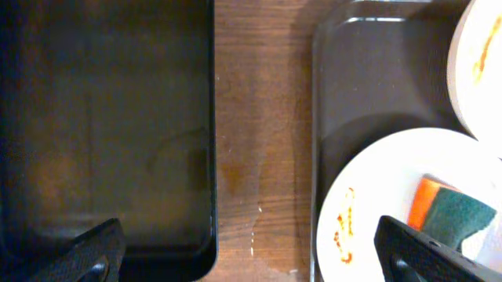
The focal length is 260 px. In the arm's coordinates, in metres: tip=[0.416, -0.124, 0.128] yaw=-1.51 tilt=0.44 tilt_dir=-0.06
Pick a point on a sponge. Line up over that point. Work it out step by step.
Sponge: pixel (447, 221)
Going straight down, the gripper lands at: (242, 176)
Gap right in the picture ≈ 0.179 m
Gap up in the picture ≈ -0.037 m
Picture right, in the arm's axes = (cos(yaw), sin(yaw)) = (cos(-1.51), sin(-1.51)) = (0.061, -0.998)
Picture up, in the arm's axes = (-sin(yaw), cos(yaw)) = (0.998, 0.061)
Move = gap right × picture right + gap up × picture up = 0.179 × (0.061, -0.998) + (-0.037) × (0.998, 0.061) = (-0.026, -0.181) m
New position = tip + move = (0.416, -0.124) + (-0.026, -0.181) = (0.390, -0.305) m
Distance to move = √((-0.026)² + (-0.181)²) = 0.183 m
Already lined up (within 0.02 m)? 0.183 ≥ 0.02, so no
